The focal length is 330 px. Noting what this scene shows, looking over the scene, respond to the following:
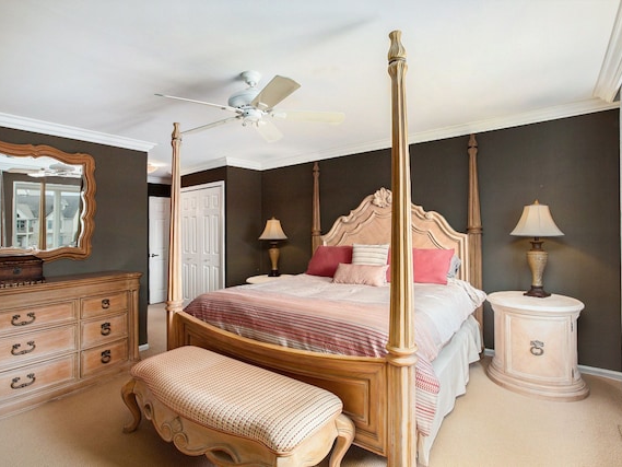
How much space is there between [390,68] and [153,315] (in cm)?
522

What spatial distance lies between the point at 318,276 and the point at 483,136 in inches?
89.2

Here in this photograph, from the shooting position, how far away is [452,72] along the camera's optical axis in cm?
232

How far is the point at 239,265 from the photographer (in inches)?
198

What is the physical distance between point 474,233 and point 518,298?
773 mm

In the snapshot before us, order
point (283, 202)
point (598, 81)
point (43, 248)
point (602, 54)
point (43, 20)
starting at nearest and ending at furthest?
point (43, 20) < point (602, 54) < point (598, 81) < point (43, 248) < point (283, 202)

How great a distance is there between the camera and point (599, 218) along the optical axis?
286 cm

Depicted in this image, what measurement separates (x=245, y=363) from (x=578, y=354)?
2.95 metres

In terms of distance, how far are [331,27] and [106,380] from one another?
11.1ft

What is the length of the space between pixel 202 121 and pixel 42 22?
5.11 ft

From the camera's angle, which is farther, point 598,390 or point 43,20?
point 598,390

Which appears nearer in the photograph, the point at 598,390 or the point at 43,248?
the point at 598,390

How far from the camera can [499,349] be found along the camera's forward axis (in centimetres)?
284

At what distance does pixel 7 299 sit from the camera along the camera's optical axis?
2.56 m

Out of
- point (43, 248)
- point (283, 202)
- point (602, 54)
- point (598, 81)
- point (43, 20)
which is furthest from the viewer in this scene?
point (283, 202)

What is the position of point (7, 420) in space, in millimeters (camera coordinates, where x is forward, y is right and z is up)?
(2431, -2204, -1356)

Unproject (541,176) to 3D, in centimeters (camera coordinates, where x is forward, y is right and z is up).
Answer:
(311, 215, 53)

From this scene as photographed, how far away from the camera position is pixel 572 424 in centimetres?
220

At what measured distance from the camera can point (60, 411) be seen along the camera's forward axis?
99.7 inches

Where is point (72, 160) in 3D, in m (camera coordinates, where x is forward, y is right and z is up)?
(3.41, -2.42, 0.74)

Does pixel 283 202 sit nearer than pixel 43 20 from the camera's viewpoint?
No

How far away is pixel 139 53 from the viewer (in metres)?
2.01

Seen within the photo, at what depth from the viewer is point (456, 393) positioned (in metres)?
2.43
